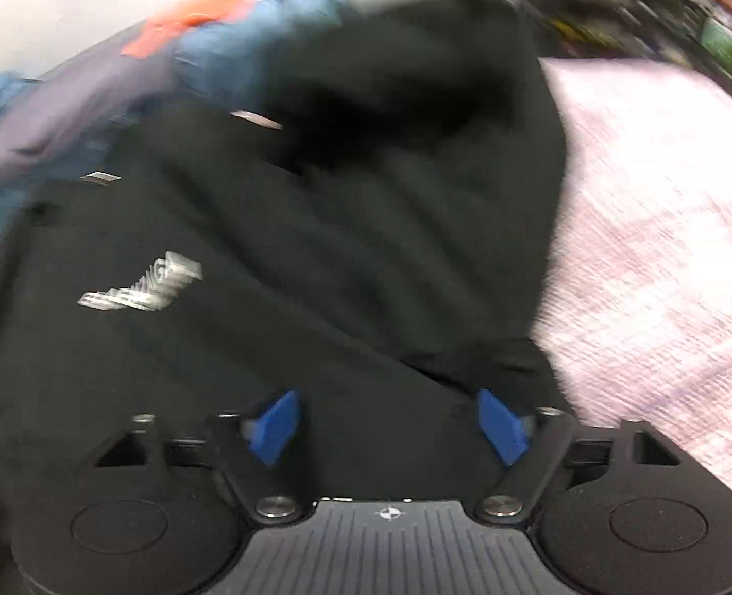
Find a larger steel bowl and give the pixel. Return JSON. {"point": null}
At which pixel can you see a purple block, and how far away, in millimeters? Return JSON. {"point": null, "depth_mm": null}
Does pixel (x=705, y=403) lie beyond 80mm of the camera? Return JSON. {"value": true}
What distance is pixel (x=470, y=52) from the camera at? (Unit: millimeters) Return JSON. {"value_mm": 177}
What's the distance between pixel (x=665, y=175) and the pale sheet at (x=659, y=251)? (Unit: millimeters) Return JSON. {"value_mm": 56}
